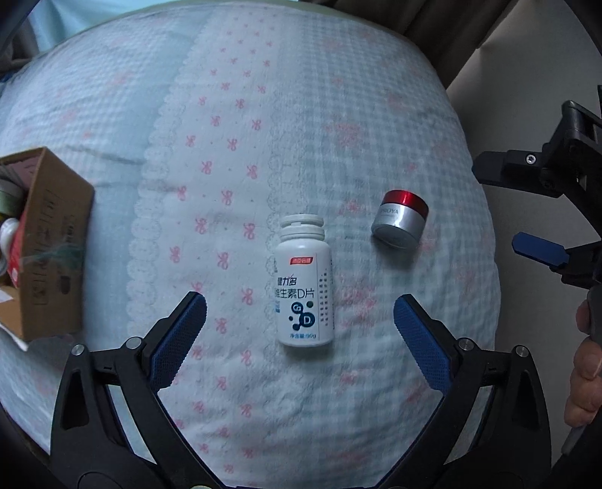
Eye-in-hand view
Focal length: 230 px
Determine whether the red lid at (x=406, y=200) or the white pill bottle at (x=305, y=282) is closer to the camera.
The white pill bottle.

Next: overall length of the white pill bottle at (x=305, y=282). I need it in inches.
4.0in.

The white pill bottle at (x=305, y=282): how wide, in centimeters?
4.3cm.

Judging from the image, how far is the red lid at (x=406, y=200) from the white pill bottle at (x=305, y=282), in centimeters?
12.0cm.

